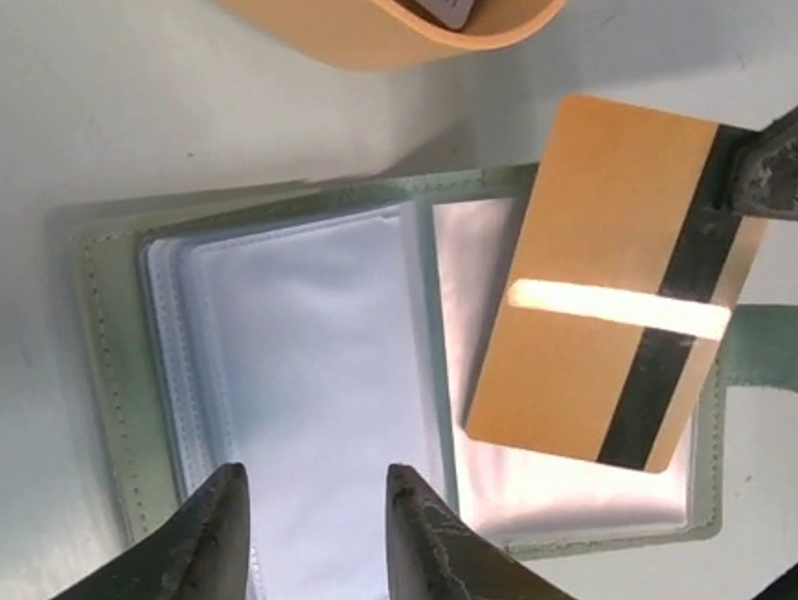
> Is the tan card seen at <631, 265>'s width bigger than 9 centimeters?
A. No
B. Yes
A.
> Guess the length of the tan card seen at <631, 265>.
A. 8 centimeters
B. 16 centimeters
A.
